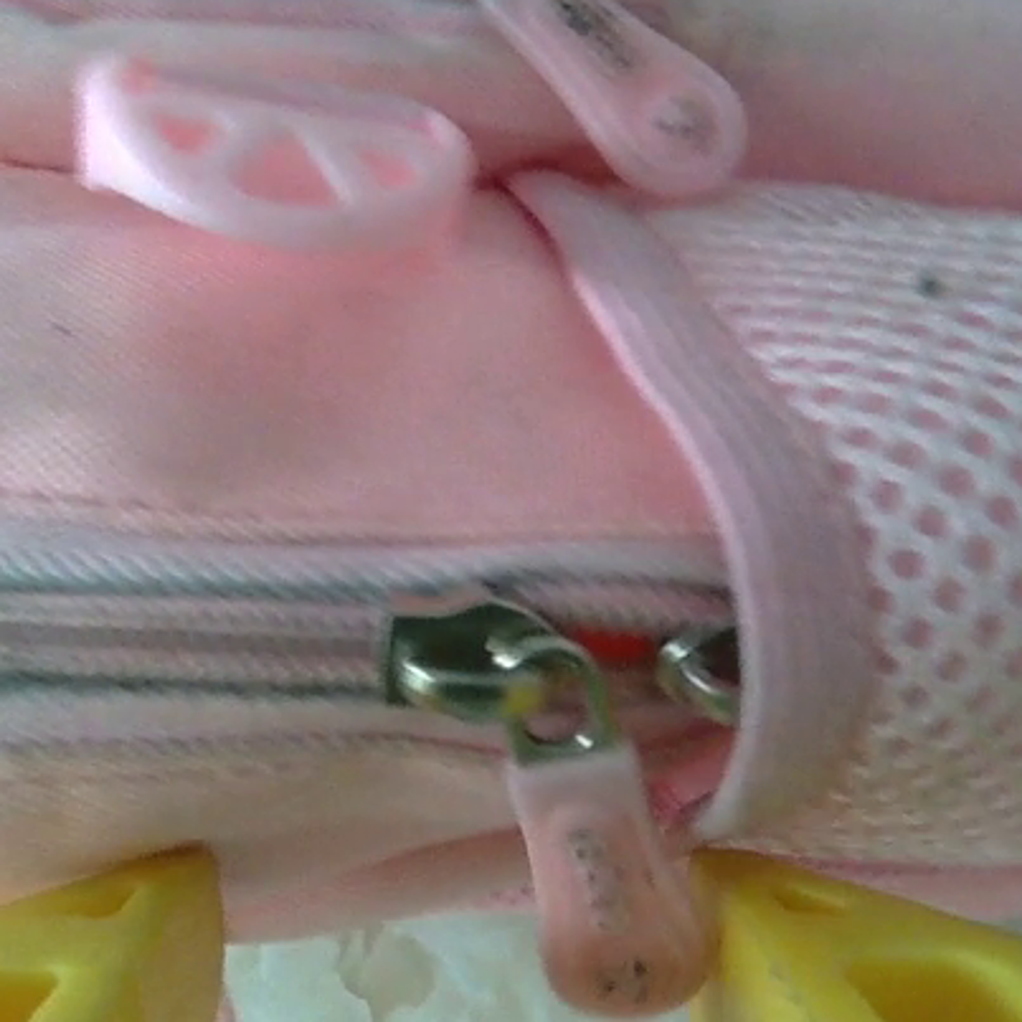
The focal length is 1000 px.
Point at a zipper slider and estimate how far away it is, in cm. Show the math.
Position in the image: (465, 655)
Edge pixels: (447, 600), (675, 1004)
Size in pixels = sqrt((675 - 447)**2 + (1004 - 600)**2) = 464 px
Actual size ~ 3.7 cm
Distance from the camera = focal length * actual size / size in pixels = 1000 * 3.7 / 464 = 8.0 cm
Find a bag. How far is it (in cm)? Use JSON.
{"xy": [455, 412], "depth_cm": 8.3}
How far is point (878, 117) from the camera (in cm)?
10.2
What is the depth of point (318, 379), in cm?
8.2
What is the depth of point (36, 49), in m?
0.090
